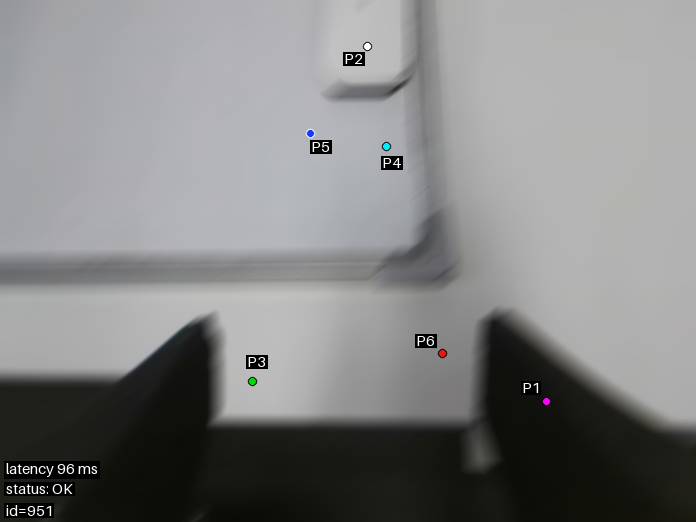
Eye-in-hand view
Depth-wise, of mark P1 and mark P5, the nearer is mark P1.
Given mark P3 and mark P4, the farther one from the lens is mark P4.
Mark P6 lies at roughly 31.6 centimeters from the camera.
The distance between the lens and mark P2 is 39.1 centimeters.
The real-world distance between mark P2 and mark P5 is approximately 7.7 centimeters.
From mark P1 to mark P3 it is 25.5 centimeters.
